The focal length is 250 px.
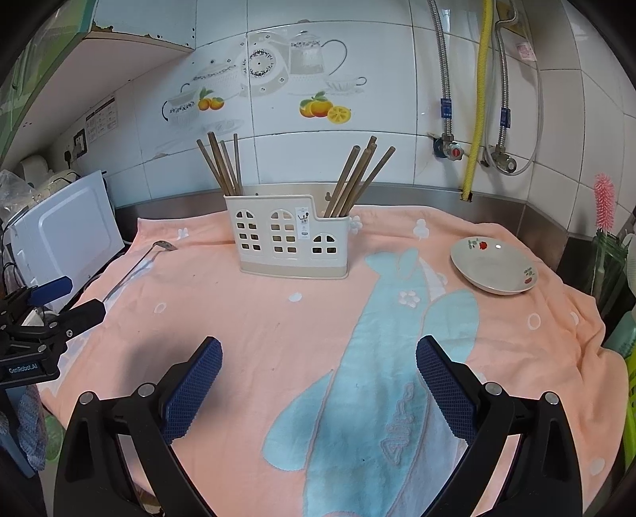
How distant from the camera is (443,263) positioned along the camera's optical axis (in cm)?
42.0

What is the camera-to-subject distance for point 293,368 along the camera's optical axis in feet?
0.869

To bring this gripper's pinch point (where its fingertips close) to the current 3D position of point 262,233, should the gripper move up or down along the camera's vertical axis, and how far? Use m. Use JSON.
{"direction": "up", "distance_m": 0.094}

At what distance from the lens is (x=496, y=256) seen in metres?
0.400

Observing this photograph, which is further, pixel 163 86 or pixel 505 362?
pixel 163 86

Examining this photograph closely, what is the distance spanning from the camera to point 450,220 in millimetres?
450

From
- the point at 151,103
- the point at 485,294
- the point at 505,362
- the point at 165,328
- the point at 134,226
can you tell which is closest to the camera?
the point at 505,362

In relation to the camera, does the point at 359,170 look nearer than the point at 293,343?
Yes

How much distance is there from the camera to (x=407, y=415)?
8.05 inches

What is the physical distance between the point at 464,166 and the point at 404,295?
0.321 m

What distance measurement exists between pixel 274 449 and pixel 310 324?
0.171 m

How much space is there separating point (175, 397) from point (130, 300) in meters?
0.421

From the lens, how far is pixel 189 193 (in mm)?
513

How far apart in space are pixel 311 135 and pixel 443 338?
0.423m

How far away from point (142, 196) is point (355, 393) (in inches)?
27.19

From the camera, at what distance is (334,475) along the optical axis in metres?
0.160

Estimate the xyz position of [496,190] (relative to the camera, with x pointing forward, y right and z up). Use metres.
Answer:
(0.432, 0.415, 0.185)

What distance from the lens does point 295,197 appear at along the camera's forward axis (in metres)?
0.325

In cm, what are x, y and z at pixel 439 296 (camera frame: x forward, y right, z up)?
(34.9, 19.2, -4.1)

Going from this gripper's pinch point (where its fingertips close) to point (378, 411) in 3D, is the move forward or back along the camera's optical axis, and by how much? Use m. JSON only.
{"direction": "forward", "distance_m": 0.085}

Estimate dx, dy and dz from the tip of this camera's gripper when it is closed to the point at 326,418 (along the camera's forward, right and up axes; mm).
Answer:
(83, 9, -110)

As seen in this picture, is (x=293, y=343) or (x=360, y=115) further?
(x=360, y=115)

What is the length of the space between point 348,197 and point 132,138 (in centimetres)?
59.4

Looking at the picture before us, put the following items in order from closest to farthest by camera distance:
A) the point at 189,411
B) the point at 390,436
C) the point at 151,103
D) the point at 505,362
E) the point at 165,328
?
the point at 189,411
the point at 390,436
the point at 505,362
the point at 165,328
the point at 151,103

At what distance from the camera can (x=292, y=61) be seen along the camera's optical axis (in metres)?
0.340

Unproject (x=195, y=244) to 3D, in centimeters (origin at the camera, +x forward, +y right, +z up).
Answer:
(51.3, -28.0, 6.1)

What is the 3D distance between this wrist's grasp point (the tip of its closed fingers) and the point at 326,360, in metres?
0.158
